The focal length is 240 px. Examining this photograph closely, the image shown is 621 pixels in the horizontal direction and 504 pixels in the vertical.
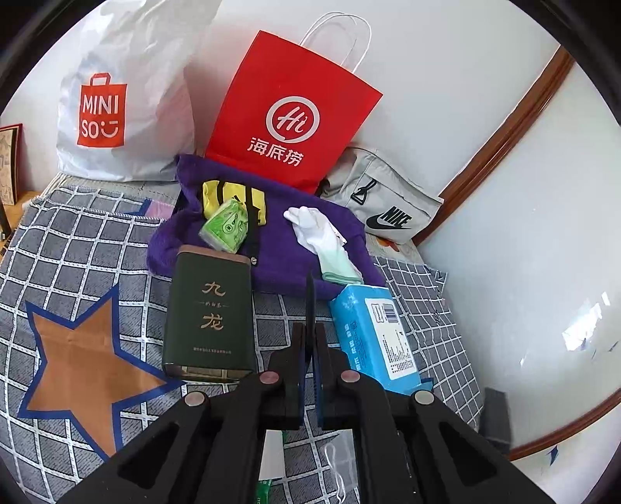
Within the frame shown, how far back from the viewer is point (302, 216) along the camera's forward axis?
36.4cm

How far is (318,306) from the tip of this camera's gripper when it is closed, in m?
0.209

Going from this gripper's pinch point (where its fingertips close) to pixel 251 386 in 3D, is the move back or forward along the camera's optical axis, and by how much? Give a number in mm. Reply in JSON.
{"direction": "back", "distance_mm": 57}

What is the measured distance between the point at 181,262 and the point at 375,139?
0.520m

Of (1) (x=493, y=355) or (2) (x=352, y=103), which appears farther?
(1) (x=493, y=355)

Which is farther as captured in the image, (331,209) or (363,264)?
(331,209)

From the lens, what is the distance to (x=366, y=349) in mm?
269

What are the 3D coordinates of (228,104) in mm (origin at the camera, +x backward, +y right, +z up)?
(-283, -118, 248)

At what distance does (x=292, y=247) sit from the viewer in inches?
14.91

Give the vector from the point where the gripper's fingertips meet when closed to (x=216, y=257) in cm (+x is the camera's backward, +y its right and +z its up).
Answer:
(-9.4, -8.9, 4.7)

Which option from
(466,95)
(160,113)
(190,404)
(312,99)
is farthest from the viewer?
(466,95)

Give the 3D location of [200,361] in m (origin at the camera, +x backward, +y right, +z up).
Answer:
(-0.160, -0.081, -0.070)

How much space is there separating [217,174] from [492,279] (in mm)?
760

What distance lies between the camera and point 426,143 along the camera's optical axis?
53.3cm

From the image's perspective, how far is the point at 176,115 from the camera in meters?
0.235

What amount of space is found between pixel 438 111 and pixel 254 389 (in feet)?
2.255

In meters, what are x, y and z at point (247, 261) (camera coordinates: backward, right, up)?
(-0.243, -0.062, 0.009)

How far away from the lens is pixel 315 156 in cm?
38.8

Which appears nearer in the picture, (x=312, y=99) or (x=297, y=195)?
(x=312, y=99)

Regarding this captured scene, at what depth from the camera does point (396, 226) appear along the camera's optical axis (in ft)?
1.787

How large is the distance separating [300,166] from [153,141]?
256 millimetres

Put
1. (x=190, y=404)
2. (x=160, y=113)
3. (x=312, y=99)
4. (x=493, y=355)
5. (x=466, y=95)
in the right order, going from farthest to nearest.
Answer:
(x=493, y=355), (x=466, y=95), (x=312, y=99), (x=160, y=113), (x=190, y=404)

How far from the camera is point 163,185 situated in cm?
31.6

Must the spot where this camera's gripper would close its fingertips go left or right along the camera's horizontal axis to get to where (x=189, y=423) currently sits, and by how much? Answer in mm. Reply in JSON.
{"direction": "left", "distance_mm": 34}

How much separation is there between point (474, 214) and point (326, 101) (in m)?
0.616

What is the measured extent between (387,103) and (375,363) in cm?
52.8

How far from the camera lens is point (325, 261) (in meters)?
0.360
